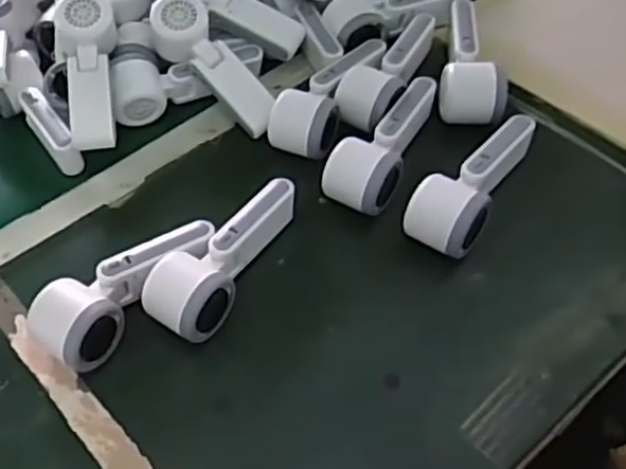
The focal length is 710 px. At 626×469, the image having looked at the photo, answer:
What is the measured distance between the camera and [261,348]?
1.868 ft

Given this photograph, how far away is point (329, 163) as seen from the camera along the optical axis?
0.632 meters

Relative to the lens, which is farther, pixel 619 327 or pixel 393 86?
pixel 393 86

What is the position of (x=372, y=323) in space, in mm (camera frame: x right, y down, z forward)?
(47, 72, 585)

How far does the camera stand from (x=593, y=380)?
0.551 m

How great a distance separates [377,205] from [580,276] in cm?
17.7

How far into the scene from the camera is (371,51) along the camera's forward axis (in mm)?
737

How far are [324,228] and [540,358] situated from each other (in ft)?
0.680

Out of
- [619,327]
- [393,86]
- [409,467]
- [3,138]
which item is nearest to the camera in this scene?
[409,467]

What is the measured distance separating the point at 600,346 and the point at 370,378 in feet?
0.581

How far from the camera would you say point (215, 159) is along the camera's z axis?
2.264 ft

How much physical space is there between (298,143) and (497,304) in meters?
0.225

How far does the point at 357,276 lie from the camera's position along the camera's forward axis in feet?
2.018

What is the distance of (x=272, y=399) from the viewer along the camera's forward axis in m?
0.542

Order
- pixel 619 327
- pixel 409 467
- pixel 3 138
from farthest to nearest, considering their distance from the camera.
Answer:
pixel 3 138
pixel 619 327
pixel 409 467

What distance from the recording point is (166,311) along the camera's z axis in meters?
0.532

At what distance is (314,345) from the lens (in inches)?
22.66

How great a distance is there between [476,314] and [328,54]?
30.7cm

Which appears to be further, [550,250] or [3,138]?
[3,138]

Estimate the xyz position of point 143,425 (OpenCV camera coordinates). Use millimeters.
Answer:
(-126, 142, 517)

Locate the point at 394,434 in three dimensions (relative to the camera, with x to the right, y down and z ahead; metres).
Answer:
(0.058, 0.146, 0.528)

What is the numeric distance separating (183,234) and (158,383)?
0.124m
